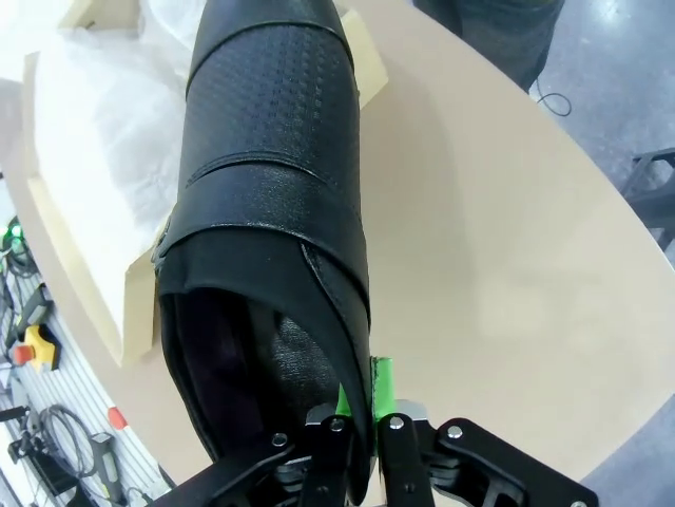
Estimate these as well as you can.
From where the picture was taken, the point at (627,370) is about 27 cm away.
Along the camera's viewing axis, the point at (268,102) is 11 cm out.
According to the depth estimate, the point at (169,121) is 26 cm from the camera.
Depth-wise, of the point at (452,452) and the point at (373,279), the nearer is the point at (452,452).
